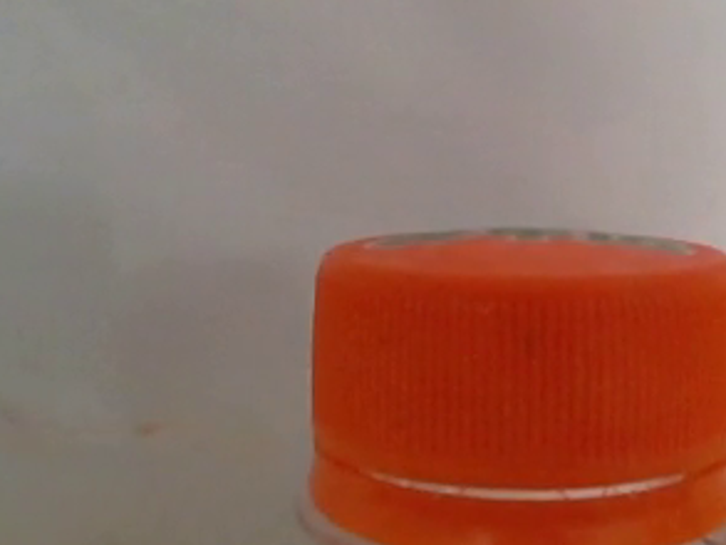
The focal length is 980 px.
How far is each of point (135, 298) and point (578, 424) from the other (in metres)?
0.058

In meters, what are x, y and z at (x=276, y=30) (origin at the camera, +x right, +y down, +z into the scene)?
(-0.010, -0.028, 0.115)

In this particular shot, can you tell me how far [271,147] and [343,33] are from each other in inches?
0.65

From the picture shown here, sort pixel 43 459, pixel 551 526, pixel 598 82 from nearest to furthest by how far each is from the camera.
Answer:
1. pixel 551 526
2. pixel 43 459
3. pixel 598 82

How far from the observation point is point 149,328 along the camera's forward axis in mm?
110

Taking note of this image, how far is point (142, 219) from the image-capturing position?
0.110 metres

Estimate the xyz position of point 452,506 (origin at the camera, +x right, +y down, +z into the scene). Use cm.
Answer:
(0.6, 1.7, 7.0)

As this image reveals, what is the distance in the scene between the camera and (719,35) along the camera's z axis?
0.137 metres

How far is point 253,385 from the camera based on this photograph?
114mm

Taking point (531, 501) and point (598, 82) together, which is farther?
point (598, 82)

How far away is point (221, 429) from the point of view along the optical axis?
0.369 feet

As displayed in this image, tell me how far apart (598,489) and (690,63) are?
3.44 inches

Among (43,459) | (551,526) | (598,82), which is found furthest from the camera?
(598,82)

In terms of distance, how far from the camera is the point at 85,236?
0.108m

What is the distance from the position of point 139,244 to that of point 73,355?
0.044 ft

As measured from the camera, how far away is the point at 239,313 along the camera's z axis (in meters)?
0.113

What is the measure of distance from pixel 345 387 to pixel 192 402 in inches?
1.60

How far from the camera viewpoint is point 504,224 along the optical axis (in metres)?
0.125

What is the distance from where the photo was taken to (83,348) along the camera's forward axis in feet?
0.354

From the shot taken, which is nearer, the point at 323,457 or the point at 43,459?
the point at 323,457

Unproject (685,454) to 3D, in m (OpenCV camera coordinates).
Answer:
(0.024, 0.013, 0.069)

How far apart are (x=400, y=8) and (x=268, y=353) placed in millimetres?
45

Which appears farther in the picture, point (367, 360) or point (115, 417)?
point (115, 417)
